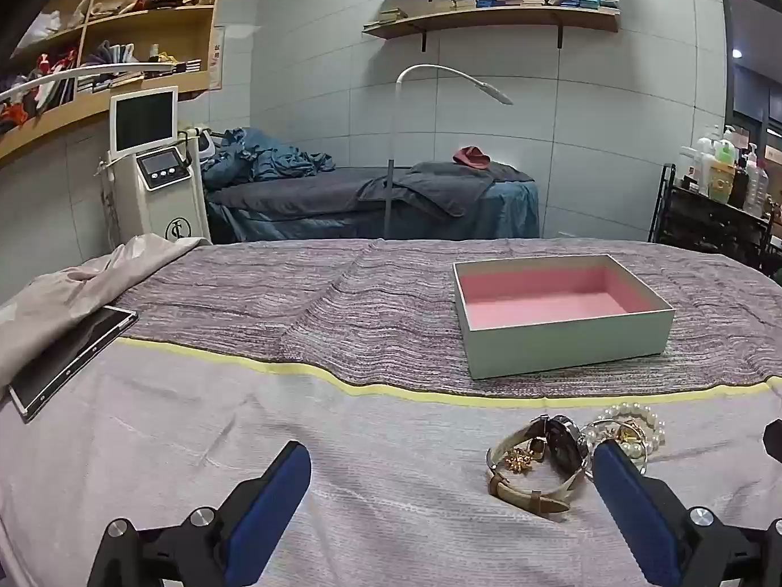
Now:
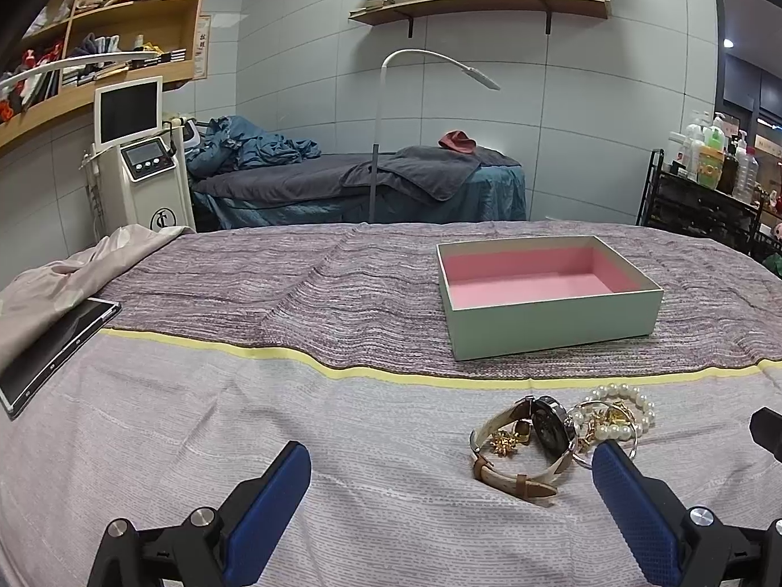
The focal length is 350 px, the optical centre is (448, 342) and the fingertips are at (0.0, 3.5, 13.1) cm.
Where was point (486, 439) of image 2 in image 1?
[502, 457]
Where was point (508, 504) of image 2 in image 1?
[523, 519]
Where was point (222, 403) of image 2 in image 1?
[241, 417]
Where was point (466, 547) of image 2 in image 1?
[481, 560]
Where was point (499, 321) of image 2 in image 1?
[514, 341]
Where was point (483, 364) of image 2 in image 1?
[498, 382]
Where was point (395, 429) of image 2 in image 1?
[413, 445]
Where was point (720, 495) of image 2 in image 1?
[725, 511]
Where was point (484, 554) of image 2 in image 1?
[498, 566]
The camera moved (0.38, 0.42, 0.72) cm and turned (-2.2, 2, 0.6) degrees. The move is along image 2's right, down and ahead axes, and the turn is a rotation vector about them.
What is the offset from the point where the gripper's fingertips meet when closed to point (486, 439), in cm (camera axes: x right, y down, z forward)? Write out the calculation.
Match in image 1: (502, 457)
Lens distortion: small
Corrected for the turn = (502, 457) rotated by (2.2, -2, -0.6) degrees = (490, 441)
Disparity in x = 490 − 486 = 4 px, too small to triangulate
Depth ≈ 21.6 cm
Right of the camera ≈ 2.4 cm
Down from the camera ≈ 6.2 cm
From the fingertips = (right, down, depth) − fingertips = (2.4, 6.2, 21.6) − (0.0, 3.5, 13.1) = (2.4, 2.7, 8.5) cm
Is that point where the fingertips would close? no
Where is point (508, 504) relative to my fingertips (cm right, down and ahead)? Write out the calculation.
Match in image 1: (523, 519)
Lens distortion: too large to triangulate
Depth ≈ 16.3 cm
Right of the camera ≈ 3.1 cm
Down from the camera ≈ 8.3 cm
From the fingertips = (right, down, depth) − fingertips = (3.1, 8.3, 16.3) − (0.0, 3.5, 13.1) = (3.1, 4.8, 3.2) cm
Is that point where the fingertips would close? no
